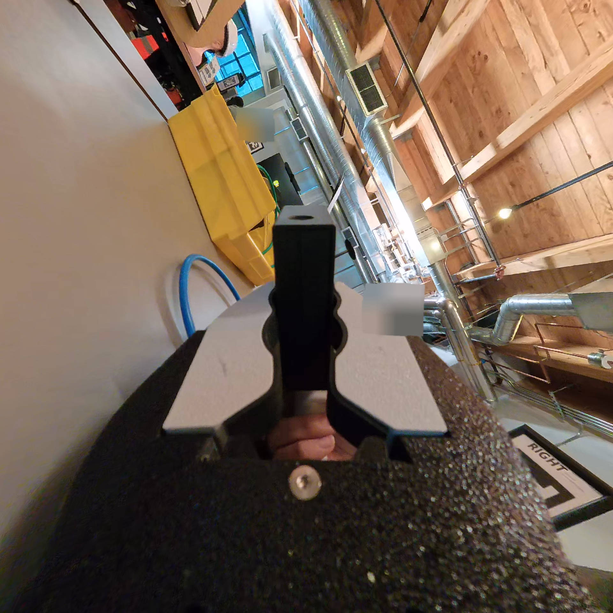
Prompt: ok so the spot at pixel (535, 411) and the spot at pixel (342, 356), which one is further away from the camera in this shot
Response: the spot at pixel (535, 411)

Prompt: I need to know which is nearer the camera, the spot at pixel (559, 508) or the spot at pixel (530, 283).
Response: the spot at pixel (559, 508)

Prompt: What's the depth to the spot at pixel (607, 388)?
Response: 2.8 m

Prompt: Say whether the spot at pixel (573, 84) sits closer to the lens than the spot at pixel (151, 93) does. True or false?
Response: false

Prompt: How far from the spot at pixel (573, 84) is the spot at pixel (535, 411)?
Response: 3.5 m

